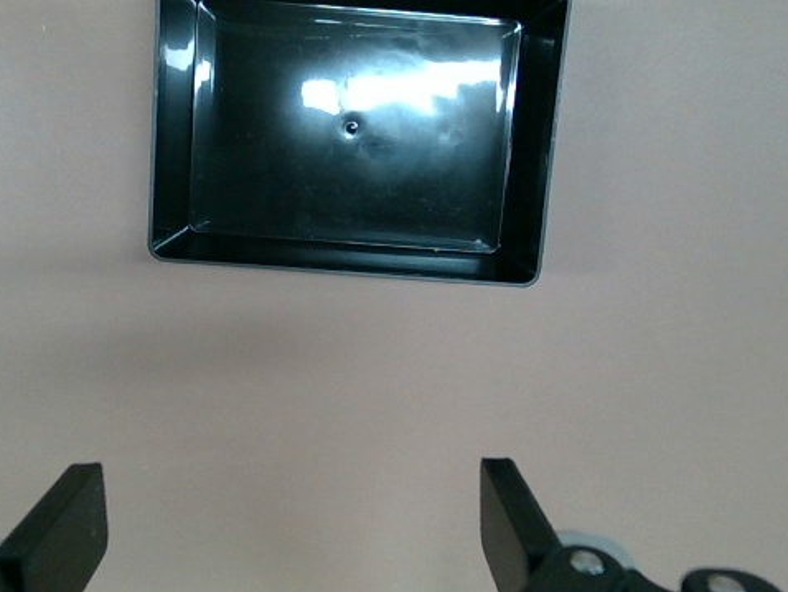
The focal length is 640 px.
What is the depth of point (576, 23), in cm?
58.1
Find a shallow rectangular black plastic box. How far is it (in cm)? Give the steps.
Position in the image: (355, 117)
Edges: (153, 104), (551, 133)
Size in the image = sqrt((551 - 153)^2 + (133 - 104)^2) = 399 px
True size ≈ 33.1 cm
Depth = focal length * true size / size in the image = 640 * 33.1 / 399 = 53.1 cm
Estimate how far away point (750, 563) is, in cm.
65.6
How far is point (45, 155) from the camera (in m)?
0.606
